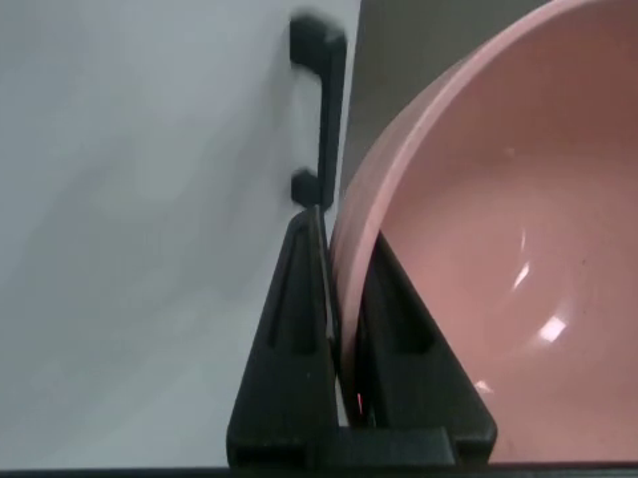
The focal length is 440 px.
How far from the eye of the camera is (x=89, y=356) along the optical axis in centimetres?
18.8

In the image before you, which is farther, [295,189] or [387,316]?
[295,189]

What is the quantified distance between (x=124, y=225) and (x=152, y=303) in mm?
53

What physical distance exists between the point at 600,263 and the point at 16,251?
0.636ft

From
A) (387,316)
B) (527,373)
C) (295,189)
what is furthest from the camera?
(295,189)

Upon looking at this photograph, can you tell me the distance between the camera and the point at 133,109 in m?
0.13

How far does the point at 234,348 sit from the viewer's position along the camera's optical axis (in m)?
0.29

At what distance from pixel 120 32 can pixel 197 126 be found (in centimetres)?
4.4

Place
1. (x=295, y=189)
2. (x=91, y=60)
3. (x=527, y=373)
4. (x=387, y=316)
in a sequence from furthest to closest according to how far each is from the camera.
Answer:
1. (x=295, y=189)
2. (x=527, y=373)
3. (x=91, y=60)
4. (x=387, y=316)

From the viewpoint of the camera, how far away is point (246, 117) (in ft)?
0.56

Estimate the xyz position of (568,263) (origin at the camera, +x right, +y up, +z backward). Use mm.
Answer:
(87, -9, -155)

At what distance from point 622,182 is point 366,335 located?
117 millimetres

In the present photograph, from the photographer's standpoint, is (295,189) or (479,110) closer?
(479,110)

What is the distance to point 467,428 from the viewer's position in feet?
0.21

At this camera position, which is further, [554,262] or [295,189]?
[295,189]

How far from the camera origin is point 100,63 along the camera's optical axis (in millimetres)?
116

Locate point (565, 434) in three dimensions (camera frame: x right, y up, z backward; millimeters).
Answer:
(80, -64, -143)

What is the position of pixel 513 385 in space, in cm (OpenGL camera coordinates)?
(6.6, -5.0, -15.1)

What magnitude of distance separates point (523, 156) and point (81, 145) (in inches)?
5.39

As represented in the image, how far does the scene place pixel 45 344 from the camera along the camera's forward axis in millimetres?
164

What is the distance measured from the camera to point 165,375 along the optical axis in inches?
9.62

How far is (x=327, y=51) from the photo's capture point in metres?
0.17

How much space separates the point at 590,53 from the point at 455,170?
0.04m
